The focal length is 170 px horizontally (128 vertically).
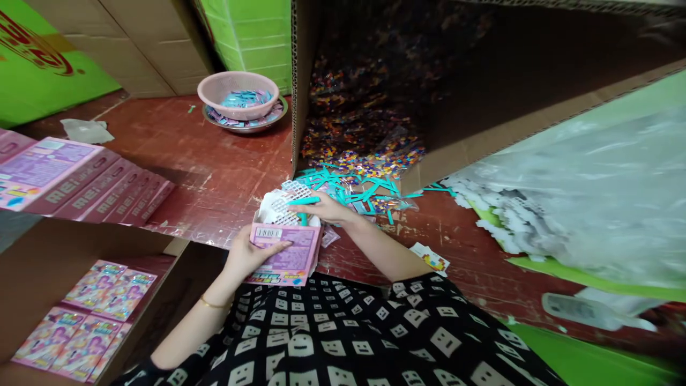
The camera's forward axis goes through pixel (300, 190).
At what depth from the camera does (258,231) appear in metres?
0.306

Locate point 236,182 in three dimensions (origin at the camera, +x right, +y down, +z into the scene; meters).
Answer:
(-0.205, -0.032, 0.536)

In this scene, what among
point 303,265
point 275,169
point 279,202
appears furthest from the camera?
point 275,169

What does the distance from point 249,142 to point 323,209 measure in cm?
49.2

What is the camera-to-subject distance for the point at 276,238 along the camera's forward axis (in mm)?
312

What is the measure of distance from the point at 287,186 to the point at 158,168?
53.6 cm

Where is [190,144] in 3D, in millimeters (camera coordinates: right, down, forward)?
(-405, -223, 614)

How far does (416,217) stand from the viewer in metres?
0.495

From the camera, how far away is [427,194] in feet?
1.767

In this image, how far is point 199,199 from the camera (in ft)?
1.654

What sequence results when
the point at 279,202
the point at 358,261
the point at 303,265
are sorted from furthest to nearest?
1. the point at 358,261
2. the point at 303,265
3. the point at 279,202

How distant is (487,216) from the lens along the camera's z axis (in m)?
0.479

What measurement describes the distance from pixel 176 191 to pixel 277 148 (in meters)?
0.376

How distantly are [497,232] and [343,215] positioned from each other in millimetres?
483

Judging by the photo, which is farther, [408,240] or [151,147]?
[151,147]

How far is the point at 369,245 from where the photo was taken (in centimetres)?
30.6

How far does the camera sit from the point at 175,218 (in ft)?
1.547

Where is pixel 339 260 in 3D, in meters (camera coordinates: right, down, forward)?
(0.098, 0.238, 0.426)

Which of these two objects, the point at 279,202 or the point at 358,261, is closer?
the point at 279,202

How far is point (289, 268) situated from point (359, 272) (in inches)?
7.72

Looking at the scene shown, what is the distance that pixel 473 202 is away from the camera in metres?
0.501

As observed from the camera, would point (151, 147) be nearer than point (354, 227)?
No

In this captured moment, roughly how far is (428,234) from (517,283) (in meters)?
0.230
